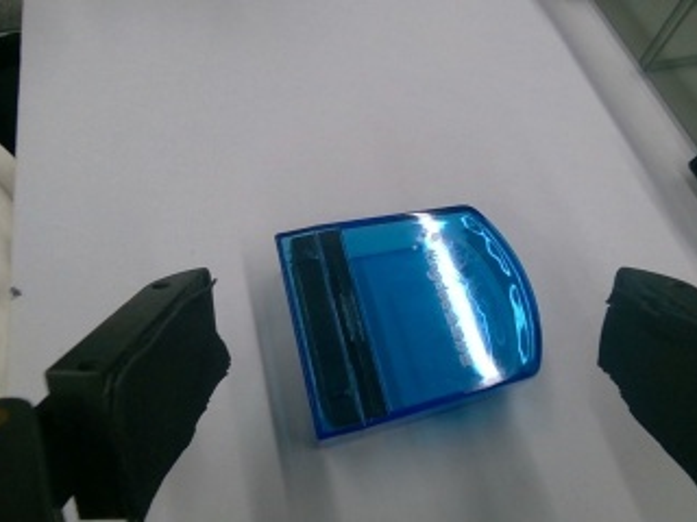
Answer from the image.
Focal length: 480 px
(1) please estimate depth for the surface at column 188, row 340
Measure in cm.
Solution: Around 7.9 cm.
(2) Give the depth of the blue box located at column 408, row 316 relative to the camera. Measure in cm.
Solution: Around 11.0 cm.
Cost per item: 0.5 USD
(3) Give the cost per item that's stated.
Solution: 0.5 USD
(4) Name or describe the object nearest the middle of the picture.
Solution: a translucent blue plastic case
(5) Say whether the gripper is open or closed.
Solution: open
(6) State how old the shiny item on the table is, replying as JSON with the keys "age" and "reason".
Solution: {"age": null, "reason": "can't tell an object's age from the photo"}
